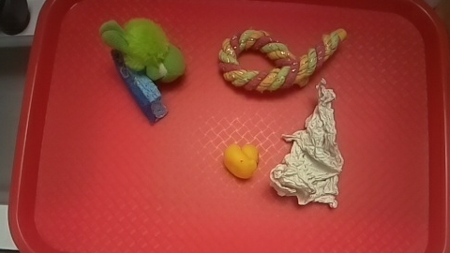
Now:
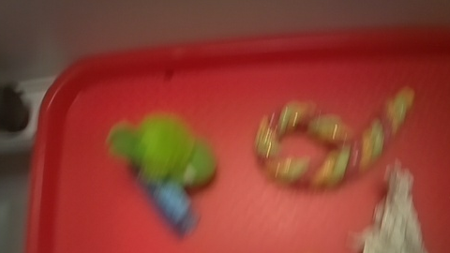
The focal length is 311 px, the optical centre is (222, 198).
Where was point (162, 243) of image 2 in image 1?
[136, 127]
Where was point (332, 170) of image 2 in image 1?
[275, 81]
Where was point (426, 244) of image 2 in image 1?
[339, 144]
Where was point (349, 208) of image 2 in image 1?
[285, 112]
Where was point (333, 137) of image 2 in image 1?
[279, 56]
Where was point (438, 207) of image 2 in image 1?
[352, 119]
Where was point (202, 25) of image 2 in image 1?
out of view
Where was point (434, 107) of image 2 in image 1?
[360, 45]
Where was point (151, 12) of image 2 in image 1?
out of view
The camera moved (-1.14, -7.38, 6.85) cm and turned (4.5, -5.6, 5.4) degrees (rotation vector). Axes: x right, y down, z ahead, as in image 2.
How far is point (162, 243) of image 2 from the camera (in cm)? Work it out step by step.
In image 1: (136, 127)
Lens distortion: small
With the camera's turn undone = (136, 127) rotated by (-4.5, 5.6, -5.4) degrees = (164, 160)
Shift in y = 160 − 243 = -83 px
Pixels from centre = 160 − 198 = -38 px
Depth = (focal length × move down − pixels from centre × move ahead) ÷ shift = (311 × (-7.38) − (-38) × 6.85) ÷ (-83) = (-2295.18 − (-260.3)) ÷ (-83) = -2034.88 ÷ (-83) = 24.5 cm
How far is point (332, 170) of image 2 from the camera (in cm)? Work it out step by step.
In image 1: (275, 81)
Lens distortion: small
With the camera's turn undone = (275, 81) rotated by (-4.5, 5.6, -5.4) degrees = (295, 100)
Shift in y = 100 − 170 = -70 px
Pixels from centre = 100 − 198 = -98 px
Depth = (focal length × move down − pixels from centre × move ahead) ÷ shift = (311 × (-7.38) − (-98) × 6.85) ÷ (-70) = (-2295.18 − (-671.3)) ÷ (-70) = -1623.88 ÷ (-70) = 23.2 cm
